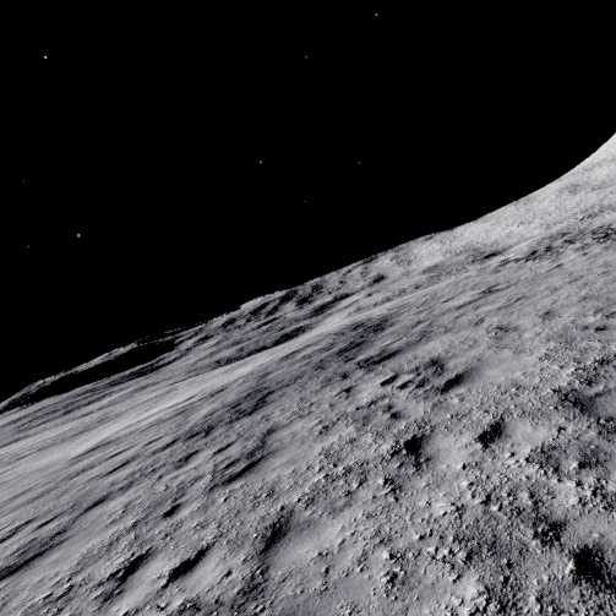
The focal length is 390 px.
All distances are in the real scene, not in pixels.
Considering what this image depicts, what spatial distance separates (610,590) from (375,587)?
1.65m

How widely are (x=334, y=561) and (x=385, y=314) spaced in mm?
20774

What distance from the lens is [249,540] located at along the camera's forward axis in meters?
4.62

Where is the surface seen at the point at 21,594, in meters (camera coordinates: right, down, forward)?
(-4.18, 4.20, 5.37)

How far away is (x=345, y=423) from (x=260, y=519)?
2.78m

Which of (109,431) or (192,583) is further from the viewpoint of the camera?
(109,431)

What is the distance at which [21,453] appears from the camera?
70.8 ft

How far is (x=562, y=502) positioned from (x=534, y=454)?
2.84 ft

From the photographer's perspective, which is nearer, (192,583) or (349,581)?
(349,581)

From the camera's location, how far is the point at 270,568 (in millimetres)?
3962

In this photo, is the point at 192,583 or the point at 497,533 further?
the point at 192,583

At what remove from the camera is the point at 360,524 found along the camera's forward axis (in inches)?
164

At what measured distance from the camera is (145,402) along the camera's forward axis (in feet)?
82.6

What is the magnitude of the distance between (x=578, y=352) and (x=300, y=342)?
2107cm

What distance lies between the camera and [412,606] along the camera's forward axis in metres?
2.94

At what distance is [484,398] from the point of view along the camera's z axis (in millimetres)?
6190

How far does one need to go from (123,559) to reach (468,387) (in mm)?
6034

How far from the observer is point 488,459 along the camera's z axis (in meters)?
4.51

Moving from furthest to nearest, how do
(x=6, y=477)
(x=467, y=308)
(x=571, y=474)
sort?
(x=6, y=477)
(x=467, y=308)
(x=571, y=474)

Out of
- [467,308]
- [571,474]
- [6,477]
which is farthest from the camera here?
[6,477]

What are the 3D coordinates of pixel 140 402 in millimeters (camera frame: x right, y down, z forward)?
(-11670, 6680, 26477)

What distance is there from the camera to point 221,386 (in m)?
18.7

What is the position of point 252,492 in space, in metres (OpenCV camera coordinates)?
(-0.86, 2.87, 5.87)
